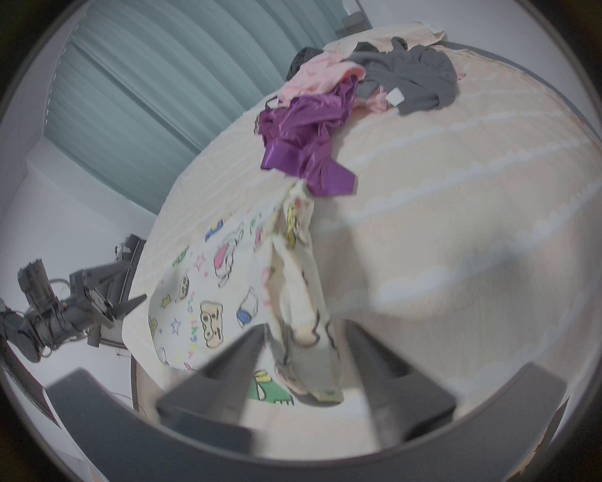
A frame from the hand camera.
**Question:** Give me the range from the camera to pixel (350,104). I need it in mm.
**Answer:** 189 millimetres

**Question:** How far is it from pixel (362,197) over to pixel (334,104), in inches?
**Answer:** 6.3 inches

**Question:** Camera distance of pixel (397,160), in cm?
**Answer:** 15.0 centimetres

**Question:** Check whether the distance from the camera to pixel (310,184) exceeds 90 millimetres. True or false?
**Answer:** True

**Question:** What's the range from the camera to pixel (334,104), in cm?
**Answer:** 19.1 centimetres

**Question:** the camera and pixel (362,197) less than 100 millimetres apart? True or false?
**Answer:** False

